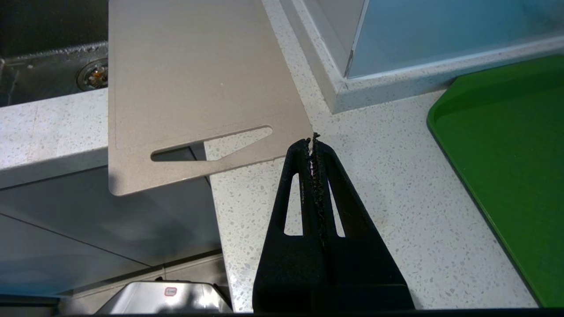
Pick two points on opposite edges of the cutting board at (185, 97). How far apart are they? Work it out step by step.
Actual size ≈ 26.2 cm
Endpoints: (109, 97), (299, 97)
Size in the image = 299 - 109 = 190 px
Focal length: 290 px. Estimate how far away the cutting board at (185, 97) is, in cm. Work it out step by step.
Depth = focal length * actual size / size in the image = 290 * 26.2 / 190 = 40.0 cm
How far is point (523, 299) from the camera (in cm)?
27.5
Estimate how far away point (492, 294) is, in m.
0.28
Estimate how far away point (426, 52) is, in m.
0.35
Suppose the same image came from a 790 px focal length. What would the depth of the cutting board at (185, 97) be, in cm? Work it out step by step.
Depth = focal length * actual size / size in the image = 790 * 26.2 / 190 = 108.9 cm
